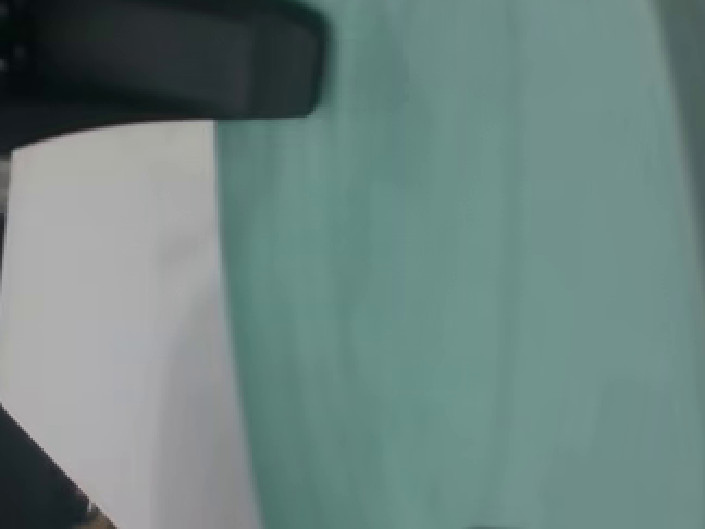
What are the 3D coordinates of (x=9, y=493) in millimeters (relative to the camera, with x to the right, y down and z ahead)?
(-387, 259, 1468)

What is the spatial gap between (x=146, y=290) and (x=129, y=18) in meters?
0.386

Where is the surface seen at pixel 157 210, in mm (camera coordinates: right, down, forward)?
(-92, -26, 622)

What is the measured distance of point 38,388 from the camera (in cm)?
75.8

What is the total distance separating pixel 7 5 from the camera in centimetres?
25.4

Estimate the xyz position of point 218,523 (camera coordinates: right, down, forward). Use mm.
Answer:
(-58, 112, 569)

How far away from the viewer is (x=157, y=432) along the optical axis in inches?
24.48

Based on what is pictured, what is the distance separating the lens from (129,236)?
0.648m

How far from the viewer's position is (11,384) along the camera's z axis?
2.608ft

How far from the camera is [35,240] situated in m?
0.757

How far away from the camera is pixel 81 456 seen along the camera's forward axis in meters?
0.700

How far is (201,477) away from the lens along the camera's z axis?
583 mm

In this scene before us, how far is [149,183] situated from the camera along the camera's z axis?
62.9 cm
